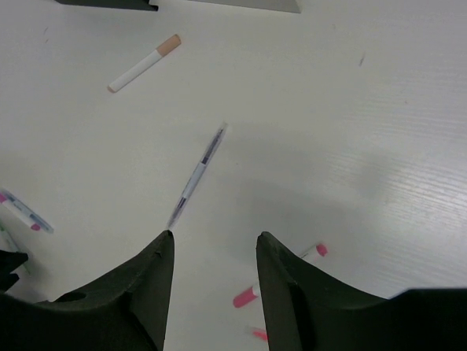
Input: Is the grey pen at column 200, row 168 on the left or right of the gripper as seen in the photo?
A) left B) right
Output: A
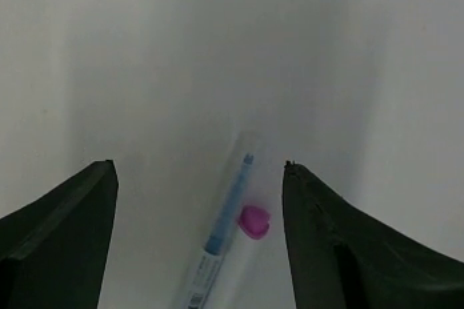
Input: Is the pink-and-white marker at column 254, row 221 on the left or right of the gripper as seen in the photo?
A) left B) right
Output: B
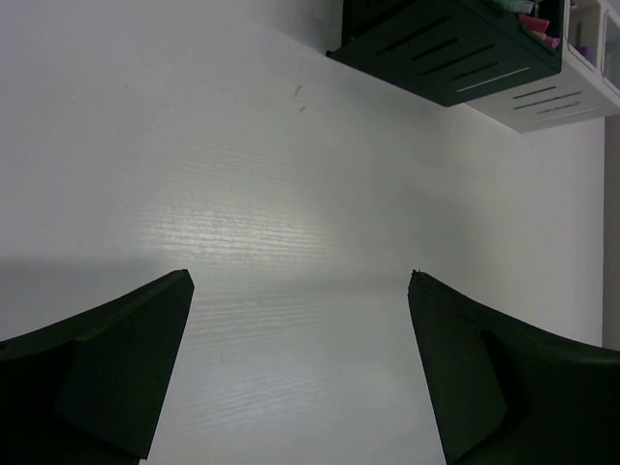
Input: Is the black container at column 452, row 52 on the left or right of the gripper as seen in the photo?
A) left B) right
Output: B
